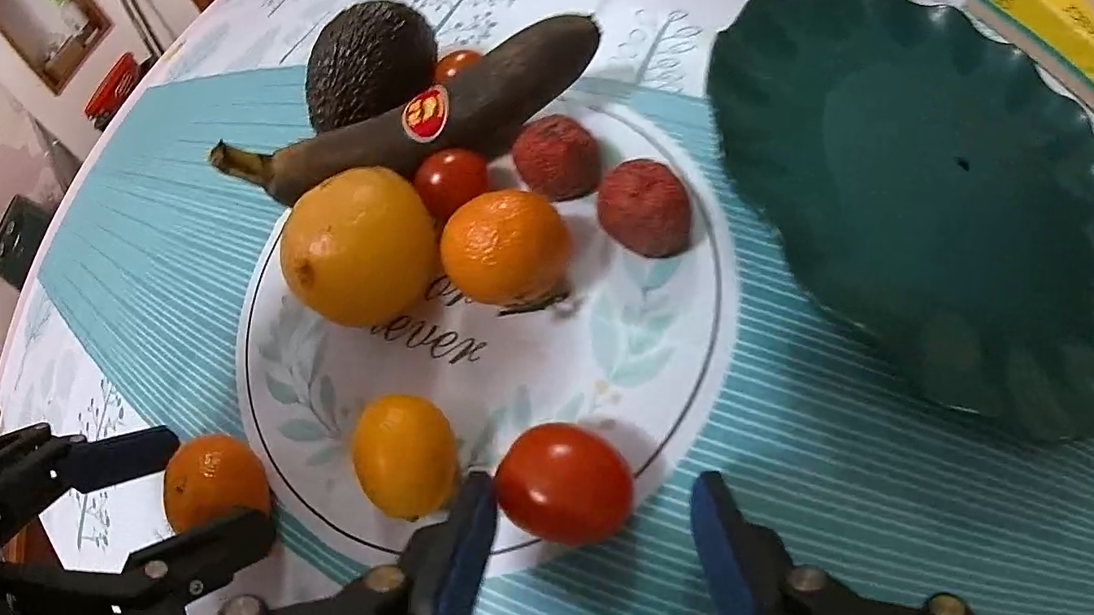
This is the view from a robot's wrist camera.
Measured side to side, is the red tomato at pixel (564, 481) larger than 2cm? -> yep
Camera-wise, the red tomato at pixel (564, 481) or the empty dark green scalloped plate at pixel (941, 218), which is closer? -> the red tomato
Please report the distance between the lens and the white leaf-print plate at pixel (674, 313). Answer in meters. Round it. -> 0.16m
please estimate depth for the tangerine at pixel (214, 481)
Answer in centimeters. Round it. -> 12cm
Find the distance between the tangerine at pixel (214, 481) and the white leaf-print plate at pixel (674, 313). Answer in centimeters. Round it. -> 16cm
